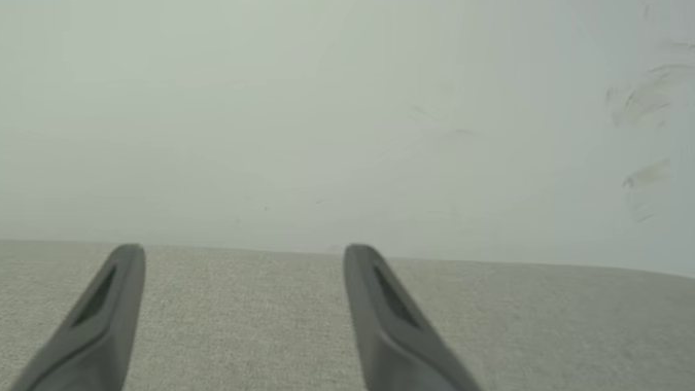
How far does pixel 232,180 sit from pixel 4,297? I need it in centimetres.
About 33.4 centimetres, straight-line.
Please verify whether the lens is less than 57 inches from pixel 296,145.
Yes
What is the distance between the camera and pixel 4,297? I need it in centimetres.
About 35.3 centimetres.
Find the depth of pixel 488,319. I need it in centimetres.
Its depth is about 38.4 centimetres.
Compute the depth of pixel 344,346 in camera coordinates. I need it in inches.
I'd estimate 13.1 inches.
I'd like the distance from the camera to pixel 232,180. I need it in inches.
The camera is 25.5 inches from pixel 232,180.
